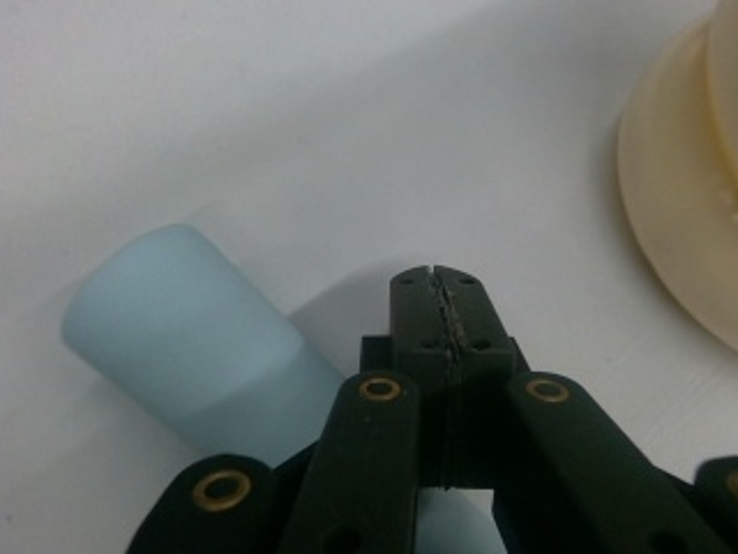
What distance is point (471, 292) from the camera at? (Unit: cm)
8.9
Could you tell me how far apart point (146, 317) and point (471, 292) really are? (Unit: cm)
6.9
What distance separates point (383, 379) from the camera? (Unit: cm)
7.2
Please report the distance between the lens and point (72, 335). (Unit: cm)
10.8
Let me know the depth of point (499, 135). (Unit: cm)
13.6
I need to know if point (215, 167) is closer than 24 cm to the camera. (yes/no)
yes
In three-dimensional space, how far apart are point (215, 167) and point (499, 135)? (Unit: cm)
7.5
